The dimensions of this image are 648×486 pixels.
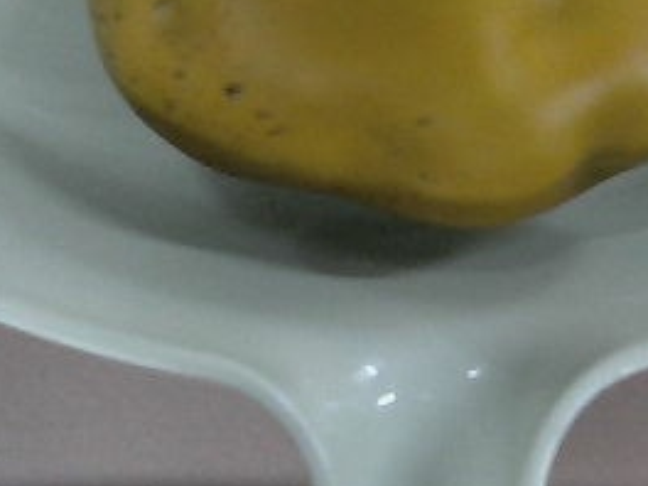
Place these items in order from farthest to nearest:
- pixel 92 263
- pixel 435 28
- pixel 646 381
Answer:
pixel 646 381 > pixel 92 263 > pixel 435 28

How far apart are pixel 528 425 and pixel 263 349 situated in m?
0.04

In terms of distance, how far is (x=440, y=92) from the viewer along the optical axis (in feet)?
0.46

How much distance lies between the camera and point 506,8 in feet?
0.45

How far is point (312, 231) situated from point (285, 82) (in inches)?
1.99

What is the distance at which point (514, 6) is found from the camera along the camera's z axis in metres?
0.14

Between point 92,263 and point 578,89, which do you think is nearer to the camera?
point 578,89

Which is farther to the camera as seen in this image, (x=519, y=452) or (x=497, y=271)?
(x=497, y=271)

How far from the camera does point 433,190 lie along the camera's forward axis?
146mm

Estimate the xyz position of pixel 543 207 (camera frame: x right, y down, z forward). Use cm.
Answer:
(2.9, -0.5, 15.0)

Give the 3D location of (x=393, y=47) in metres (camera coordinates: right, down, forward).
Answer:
(0.009, -0.024, 0.140)

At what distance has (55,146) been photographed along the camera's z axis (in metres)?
0.19

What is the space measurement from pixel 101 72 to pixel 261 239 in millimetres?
39

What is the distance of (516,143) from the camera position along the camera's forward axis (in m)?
0.14

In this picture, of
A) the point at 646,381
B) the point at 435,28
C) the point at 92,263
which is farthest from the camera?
the point at 646,381

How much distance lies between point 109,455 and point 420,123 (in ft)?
0.37

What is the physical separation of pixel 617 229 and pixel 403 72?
0.07 m

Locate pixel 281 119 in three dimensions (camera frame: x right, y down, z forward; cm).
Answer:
(-0.5, -1.6, 14.5)

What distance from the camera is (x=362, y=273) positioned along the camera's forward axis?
0.18m

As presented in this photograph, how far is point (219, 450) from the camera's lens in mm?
222

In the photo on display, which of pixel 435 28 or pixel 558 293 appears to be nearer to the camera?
pixel 435 28

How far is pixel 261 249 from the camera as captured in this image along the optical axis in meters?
0.19

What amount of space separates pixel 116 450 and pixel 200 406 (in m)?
0.02
